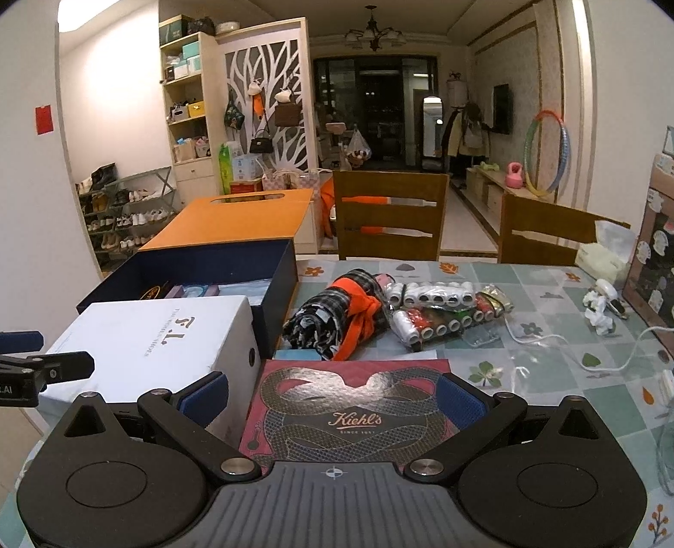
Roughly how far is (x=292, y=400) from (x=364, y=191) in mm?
940

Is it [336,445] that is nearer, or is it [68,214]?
[336,445]

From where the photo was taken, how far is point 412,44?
4.239m

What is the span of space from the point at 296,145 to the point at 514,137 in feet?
7.995

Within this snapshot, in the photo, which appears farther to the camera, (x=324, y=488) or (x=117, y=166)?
(x=117, y=166)

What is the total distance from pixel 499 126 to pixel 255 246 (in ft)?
12.601

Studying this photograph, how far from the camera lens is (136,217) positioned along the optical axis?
241.4 centimetres

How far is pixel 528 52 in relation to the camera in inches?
87.79

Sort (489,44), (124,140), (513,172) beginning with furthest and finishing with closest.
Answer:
(489,44) > (513,172) > (124,140)

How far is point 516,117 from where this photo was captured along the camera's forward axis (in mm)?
2881

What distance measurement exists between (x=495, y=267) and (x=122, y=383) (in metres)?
0.706

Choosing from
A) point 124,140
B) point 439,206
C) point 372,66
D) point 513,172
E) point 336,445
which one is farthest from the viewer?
point 372,66

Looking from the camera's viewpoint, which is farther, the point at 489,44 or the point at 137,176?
the point at 489,44

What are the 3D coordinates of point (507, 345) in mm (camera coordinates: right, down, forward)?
(267, 107, 446)

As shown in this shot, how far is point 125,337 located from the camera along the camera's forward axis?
12.98 inches

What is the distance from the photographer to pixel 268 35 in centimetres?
205.9

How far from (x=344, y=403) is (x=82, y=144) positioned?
3.604 meters

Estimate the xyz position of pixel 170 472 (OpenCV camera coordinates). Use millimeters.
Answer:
(-33, 39, 49)

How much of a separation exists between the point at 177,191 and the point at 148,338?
255.9 centimetres

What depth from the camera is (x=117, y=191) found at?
2375 millimetres

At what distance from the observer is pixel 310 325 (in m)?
0.428

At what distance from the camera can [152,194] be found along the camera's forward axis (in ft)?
7.812

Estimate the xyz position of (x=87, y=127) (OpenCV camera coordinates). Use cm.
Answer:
(-244.6, -151.8, 223.2)
